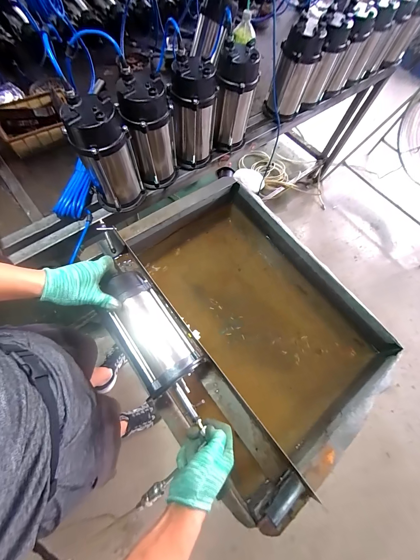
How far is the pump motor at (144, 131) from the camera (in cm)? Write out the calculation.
Edge pixels: (123, 59), (162, 188)
Physical size ≈ 37.3 cm
Size in the image = sqrt((162 - 123)^2 + (188 - 59)^2) = 135 px
Focal length ≈ 230 px
Depth = focal length * physical size / size in the image = 230 * 37.3 / 135 = 63.5 cm
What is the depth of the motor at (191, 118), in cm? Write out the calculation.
Edge pixels: (193, 56), (193, 169)
Physical size ≈ 33.2 cm
Size in the image = 169 - 56 = 113 px
Depth = focal length * physical size / size in the image = 230 * 33.2 / 113 = 67.6 cm
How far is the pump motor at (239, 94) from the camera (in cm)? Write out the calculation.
Edge pixels: (232, 36), (226, 152)
Physical size ≈ 36.6 cm
Size in the image = sqrt((232 - 226)^2 + (152 - 36)^2) = 116 px
Depth = focal length * physical size / size in the image = 230 * 36.6 / 116 = 72.6 cm
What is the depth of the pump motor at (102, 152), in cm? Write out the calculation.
Edge pixels: (76, 94), (133, 208)
Physical size ≈ 32.6 cm
Size in the image = sqrt((133 - 76)^2 + (208 - 94)^2) = 127 px
Depth = focal length * physical size / size in the image = 230 * 32.6 / 127 = 59.0 cm
